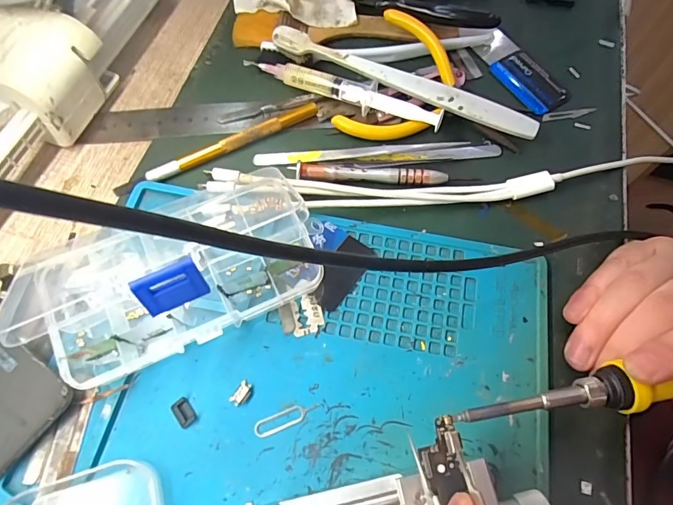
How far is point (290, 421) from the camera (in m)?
0.202
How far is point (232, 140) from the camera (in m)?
0.262
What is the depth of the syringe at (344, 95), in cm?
28.0
